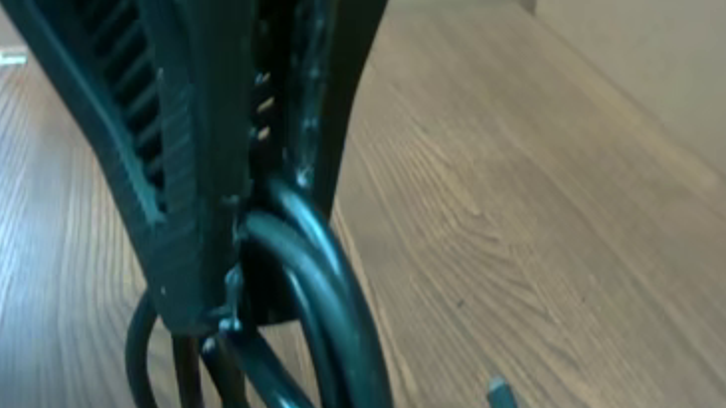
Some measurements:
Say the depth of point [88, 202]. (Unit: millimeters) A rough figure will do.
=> 623 mm.
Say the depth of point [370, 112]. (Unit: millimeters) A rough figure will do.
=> 745 mm.
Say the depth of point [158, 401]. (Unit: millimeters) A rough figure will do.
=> 441 mm.
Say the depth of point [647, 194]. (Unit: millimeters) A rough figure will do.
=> 610 mm.
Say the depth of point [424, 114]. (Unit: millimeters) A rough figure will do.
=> 738 mm.
